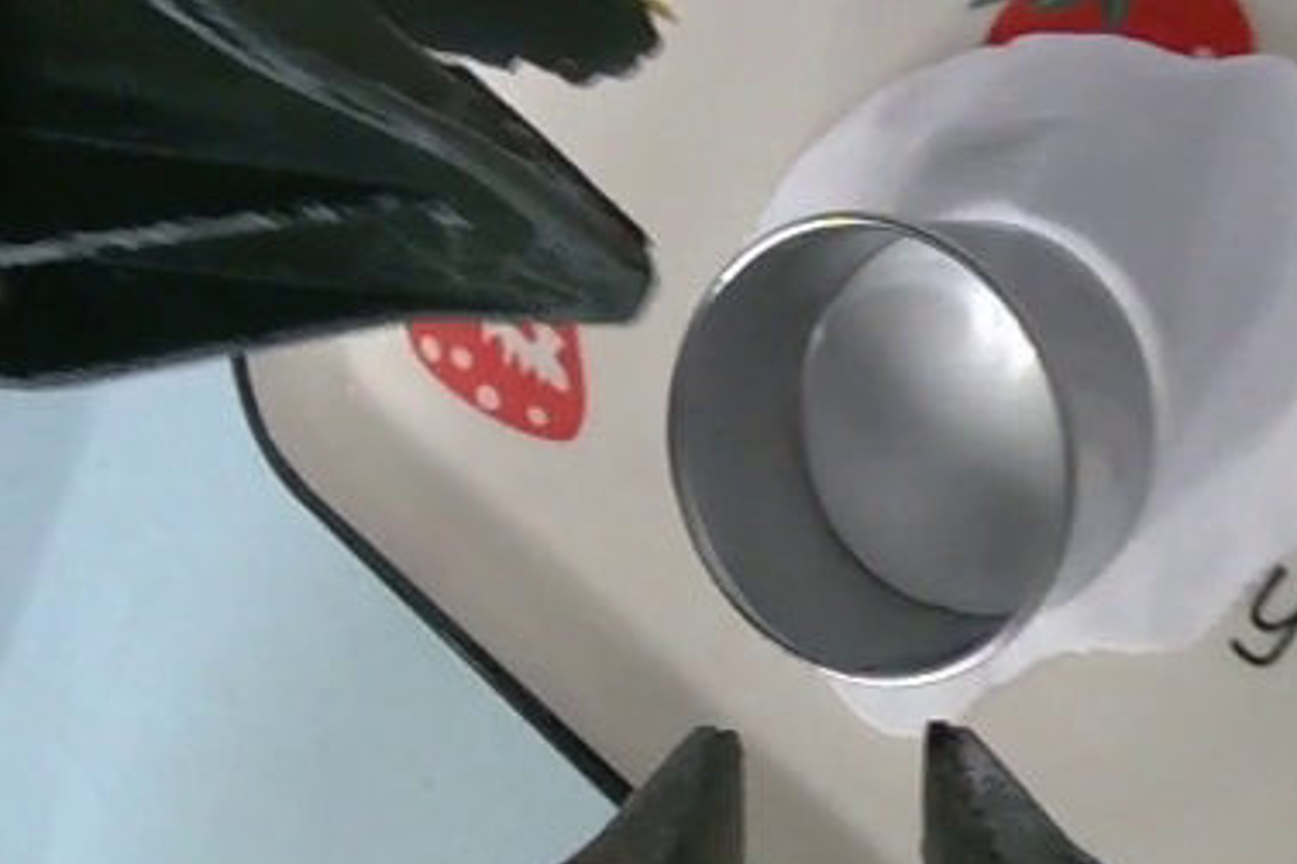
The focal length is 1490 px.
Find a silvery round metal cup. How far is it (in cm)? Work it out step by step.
Pixel: (913, 421)
Edge pixels: (669, 449), (1154, 449)
Apparent size = 1154 - 669 = 485 px
Actual size: about 7.6 cm
Depth = focal length * actual size / apparent size = 1490 * 7.6 / 485 = 23.3 cm
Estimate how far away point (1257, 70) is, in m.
0.22
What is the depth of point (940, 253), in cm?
23.3
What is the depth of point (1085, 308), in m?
0.23
